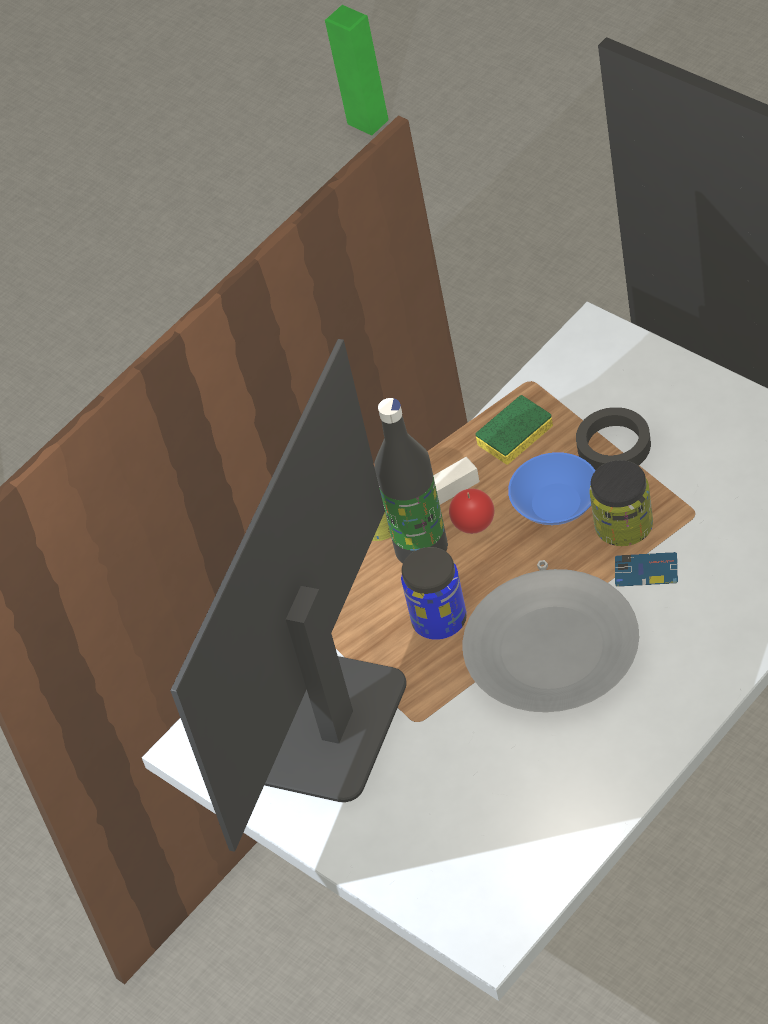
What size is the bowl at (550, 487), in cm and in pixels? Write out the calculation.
Real size ≈ 11.3 cm
Opposite edges: (509, 483), (589, 492)
Apparent size = √((589 - 509)² + (492 - 483)²) = 81 px
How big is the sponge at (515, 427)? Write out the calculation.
Real size ≈ 10.2 cm
Opposite edges: (488, 451), (540, 407)
Apparent size = √((540 - 488)² + (451 - 407)²) = 68 px
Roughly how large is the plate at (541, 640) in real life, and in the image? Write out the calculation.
Real size ≈ 23.8 cm
Opposite edges: (463, 640), (638, 640)
Apparent size = 638 - 463 = 175 px
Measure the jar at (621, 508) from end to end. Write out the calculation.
Real size ≈ 12.1 cm
Opposite edges: (615, 460), (626, 545)
Apparent size = √((626 - 615)² + (545 - 460)²) = 86 px
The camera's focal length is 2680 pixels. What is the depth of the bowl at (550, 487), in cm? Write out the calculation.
Depth = focal length × real size / apparent size = 2680 × 11.3 / 81 = 373.9 cm
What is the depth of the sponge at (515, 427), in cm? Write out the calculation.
Depth = focal length × real size / apparent size = 2680 × 10.2 / 68 = 402.0 cm
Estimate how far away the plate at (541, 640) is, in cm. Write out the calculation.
Depth = focal length × real size / apparent size = 2680 × 23.8 / 175 = 364.5 cm
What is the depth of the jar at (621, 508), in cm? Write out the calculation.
Depth = focal length × real size / apparent size = 2680 × 12.1 / 86 = 377.1 cm
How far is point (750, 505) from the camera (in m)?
3.743
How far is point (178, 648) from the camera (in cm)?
418.8
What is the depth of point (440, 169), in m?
5.648
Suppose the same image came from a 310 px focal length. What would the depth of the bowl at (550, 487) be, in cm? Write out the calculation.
Depth = focal length × real size / apparent size = 310 × 11.3 / 81 = 43.2 cm
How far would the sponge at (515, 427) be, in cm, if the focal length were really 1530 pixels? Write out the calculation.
Depth = focal length × real size / apparent size = 1530 × 10.2 / 68 = 229.5 cm
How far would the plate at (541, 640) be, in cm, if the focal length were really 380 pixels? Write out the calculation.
Depth = focal length × real size / apparent size = 380 × 23.8 / 175 = 51.7 cm
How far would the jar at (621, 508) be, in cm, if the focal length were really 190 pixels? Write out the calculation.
Depth = focal length × real size / apparent size = 190 × 12.1 / 86 = 26.7 cm
